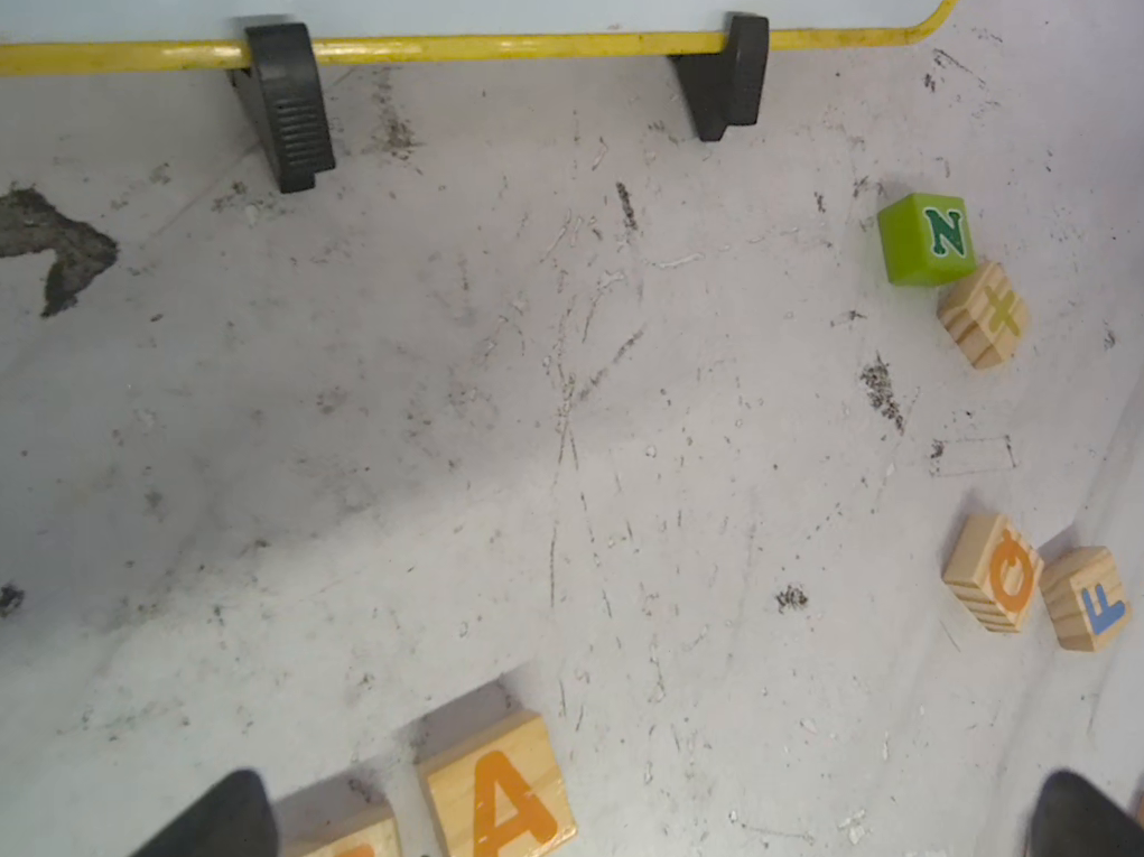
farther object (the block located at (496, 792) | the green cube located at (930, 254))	green cube
